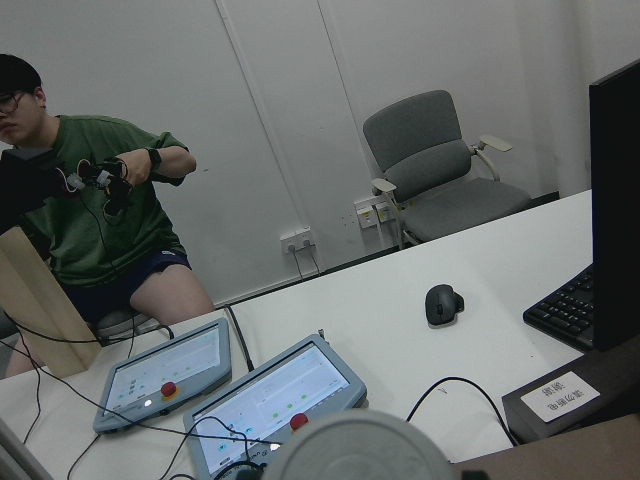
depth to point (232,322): 1.1 m.
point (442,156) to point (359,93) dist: 0.5 m.
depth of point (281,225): 2.5 m.
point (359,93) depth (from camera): 2.2 m.
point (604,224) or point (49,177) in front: Point (604,224).
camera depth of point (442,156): 2.1 m.
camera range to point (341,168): 2.3 m.
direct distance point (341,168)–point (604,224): 1.9 m.
